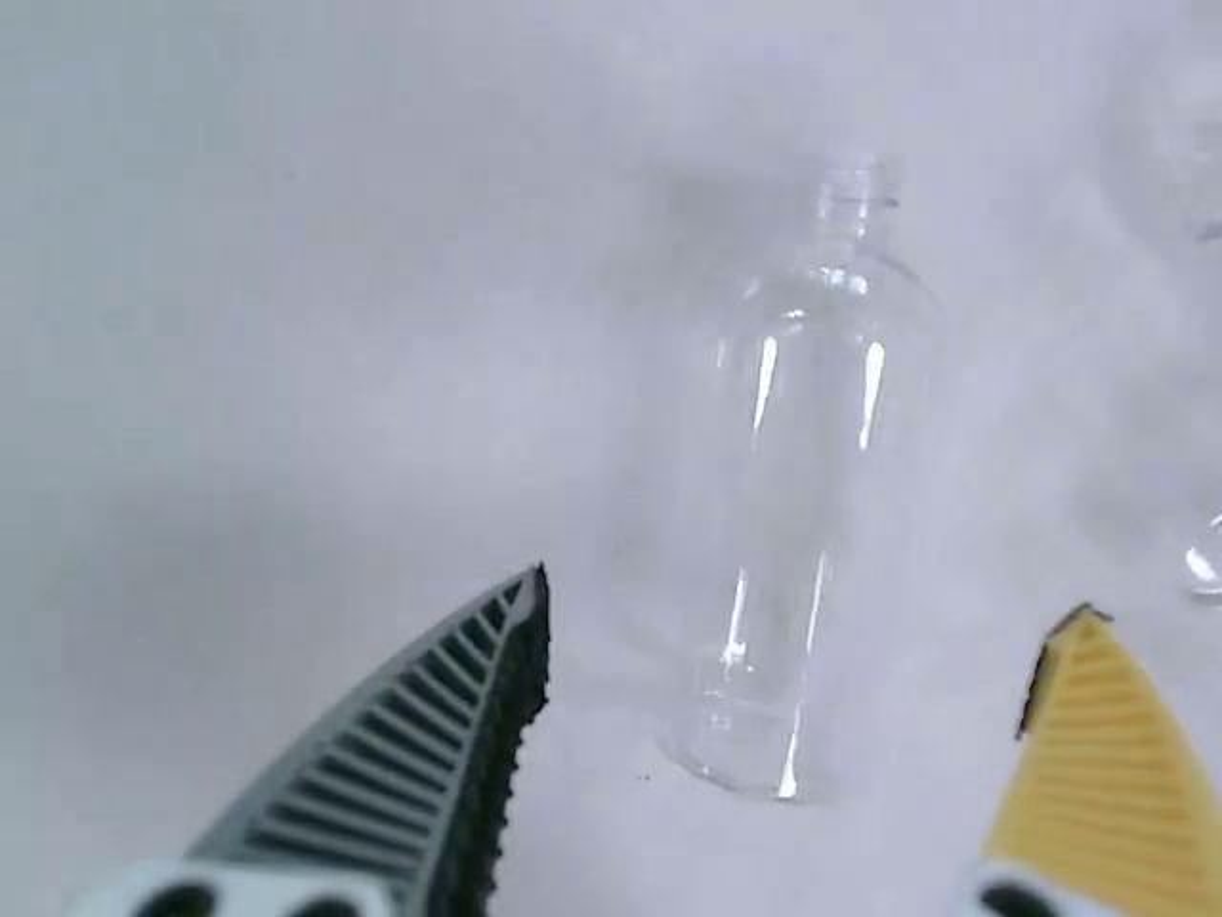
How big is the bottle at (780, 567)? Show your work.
Physical size ≈ 13.6 cm
Edge pixels: (756, 796), (825, 163)
Apparent size = √((825 − 756)² + (796 − 163)²) = 637 px
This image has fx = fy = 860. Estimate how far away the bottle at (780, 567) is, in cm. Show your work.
Depth = focal length × physical size / apparent size = 860 × 13.6 / 637 = 18.4 cm
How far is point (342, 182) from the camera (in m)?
0.179
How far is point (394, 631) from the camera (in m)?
0.188
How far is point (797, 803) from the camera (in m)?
0.190
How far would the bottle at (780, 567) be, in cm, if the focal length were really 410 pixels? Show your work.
Depth = focal length × physical size / apparent size = 410 × 13.6 / 637 = 8.8 cm
